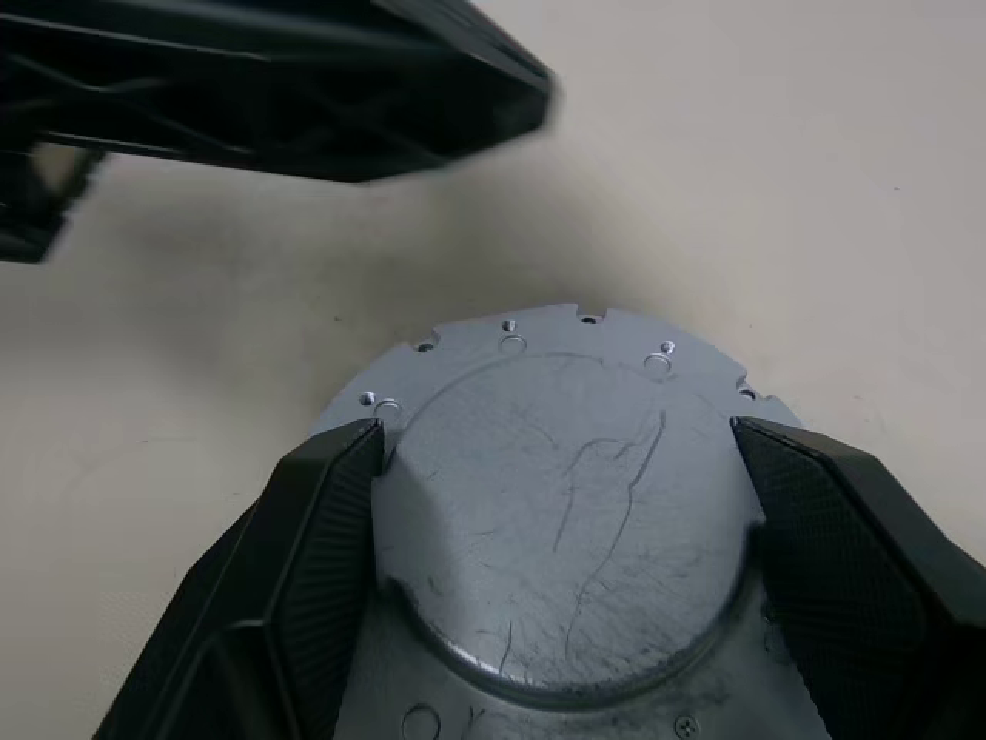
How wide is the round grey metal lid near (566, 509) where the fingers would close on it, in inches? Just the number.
2.2
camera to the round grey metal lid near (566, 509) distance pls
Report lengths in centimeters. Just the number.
8.7
